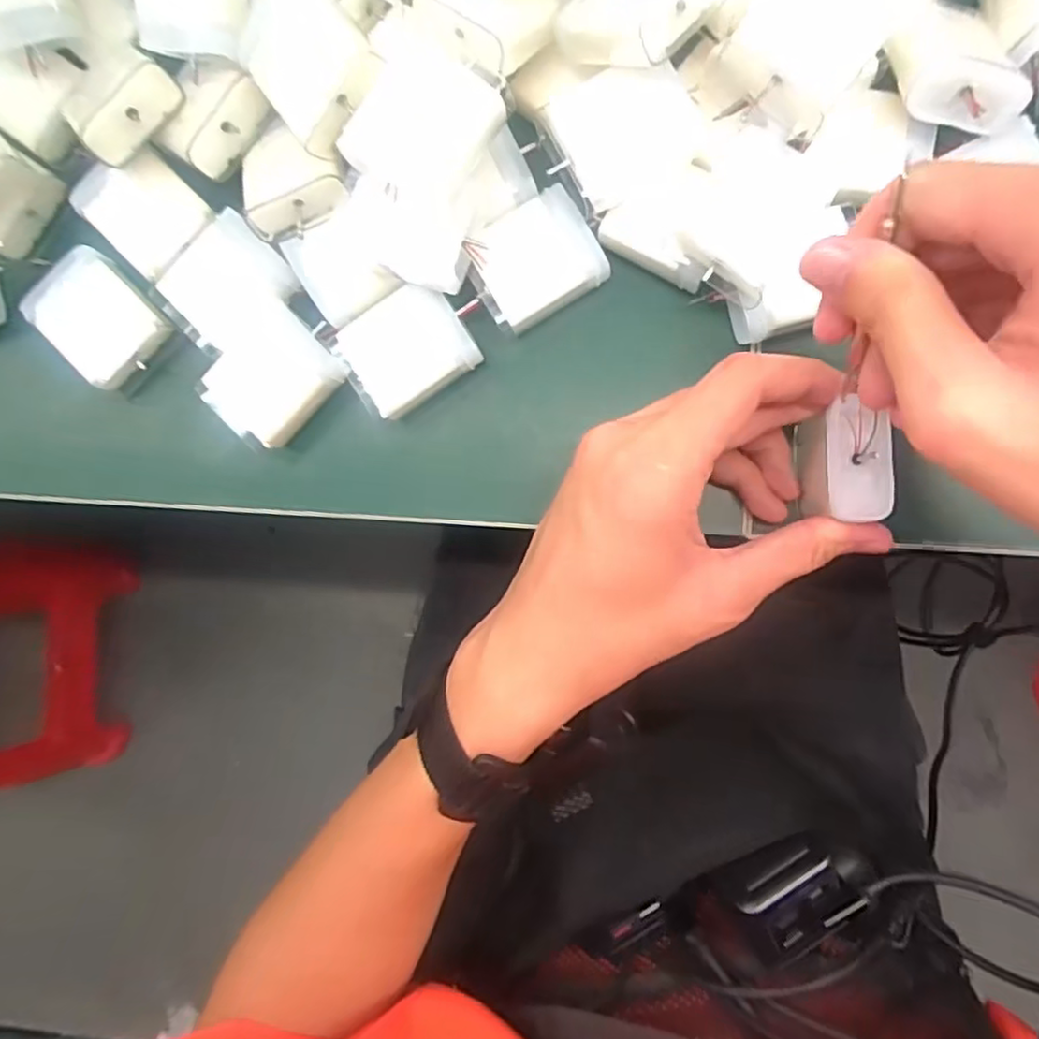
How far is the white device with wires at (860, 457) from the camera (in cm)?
22.1
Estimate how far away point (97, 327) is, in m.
0.273
